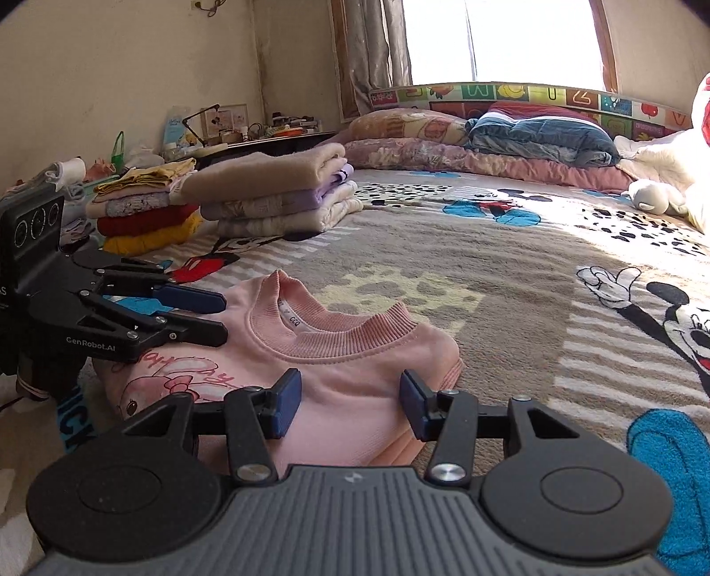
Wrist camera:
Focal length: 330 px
From the look of it, the spot at pixel (527,297) is 264 millimetres from the camera.
The camera sees the spot at pixel (251,123) at a depth of 2053 millimetres.
The offset in depth of the spot at pixel (329,90) relative to the spot at pixel (451,148) is 683 millimetres.
The distance separating the spot at pixel (511,293) and the spot at pixel (527,297) is roughly 16 millimetres.
The spot at pixel (97,165) sits deeper in the scene than the spot at pixel (511,293), by 841 millimetres.
Along the camera's viewing axis, the spot at pixel (223,90) is 1804 millimetres out.
